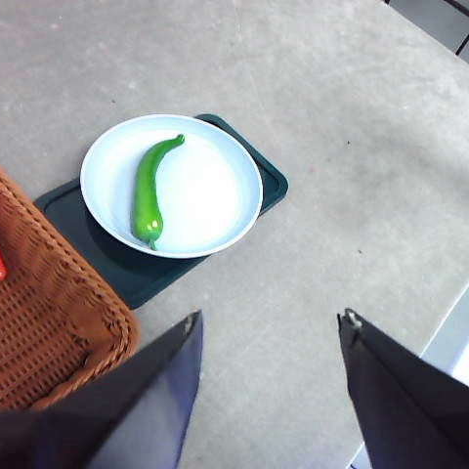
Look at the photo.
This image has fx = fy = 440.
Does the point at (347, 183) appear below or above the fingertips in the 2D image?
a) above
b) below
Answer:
a
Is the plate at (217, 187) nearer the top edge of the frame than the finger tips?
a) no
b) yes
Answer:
b
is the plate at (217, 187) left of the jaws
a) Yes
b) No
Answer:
a
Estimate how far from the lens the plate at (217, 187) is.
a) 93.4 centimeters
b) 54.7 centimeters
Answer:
b
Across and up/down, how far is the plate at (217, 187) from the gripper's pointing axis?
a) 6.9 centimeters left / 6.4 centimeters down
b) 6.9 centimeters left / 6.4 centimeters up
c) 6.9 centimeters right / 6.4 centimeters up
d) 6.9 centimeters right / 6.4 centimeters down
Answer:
a
